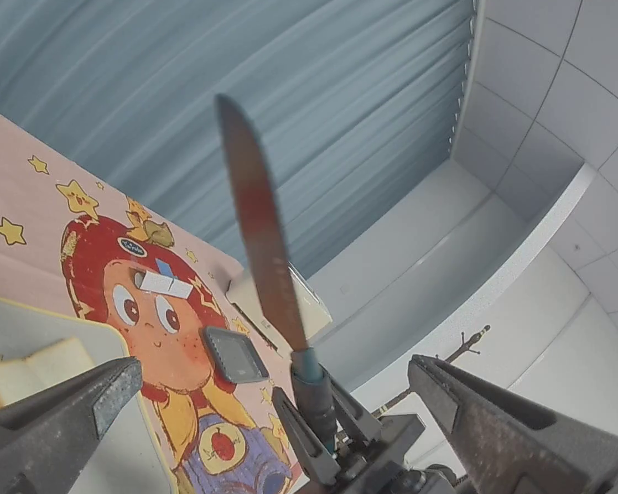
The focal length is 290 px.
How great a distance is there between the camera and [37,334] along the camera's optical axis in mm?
175

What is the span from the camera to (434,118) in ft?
7.14

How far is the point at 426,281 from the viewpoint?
2793 mm

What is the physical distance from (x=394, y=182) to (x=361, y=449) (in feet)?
8.56

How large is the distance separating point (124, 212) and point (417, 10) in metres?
1.68

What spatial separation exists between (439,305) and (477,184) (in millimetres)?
1365

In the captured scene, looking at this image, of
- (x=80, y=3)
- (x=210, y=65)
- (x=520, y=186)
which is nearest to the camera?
(x=80, y=3)

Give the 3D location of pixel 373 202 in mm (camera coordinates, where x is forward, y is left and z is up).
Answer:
(2620, -591, 397)

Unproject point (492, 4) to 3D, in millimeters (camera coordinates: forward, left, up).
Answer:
(1334, -1262, 1510)

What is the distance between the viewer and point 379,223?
9.964 ft

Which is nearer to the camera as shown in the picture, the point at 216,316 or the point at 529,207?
the point at 216,316

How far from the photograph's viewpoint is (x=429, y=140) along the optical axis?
7.909 feet

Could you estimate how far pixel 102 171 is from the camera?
89.2cm

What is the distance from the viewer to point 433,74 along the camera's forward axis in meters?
1.72

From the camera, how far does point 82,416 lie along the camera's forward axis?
0.06 metres

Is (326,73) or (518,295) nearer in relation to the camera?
(326,73)

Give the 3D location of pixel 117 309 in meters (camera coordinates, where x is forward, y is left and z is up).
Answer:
(0.301, 0.230, -0.081)

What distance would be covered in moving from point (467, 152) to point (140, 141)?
9.854ft

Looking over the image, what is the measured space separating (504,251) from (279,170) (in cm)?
246.4

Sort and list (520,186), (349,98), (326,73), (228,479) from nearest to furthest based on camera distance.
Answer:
(228,479)
(326,73)
(349,98)
(520,186)

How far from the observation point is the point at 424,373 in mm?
92

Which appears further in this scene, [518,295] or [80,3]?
[518,295]

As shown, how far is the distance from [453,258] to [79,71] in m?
3.12
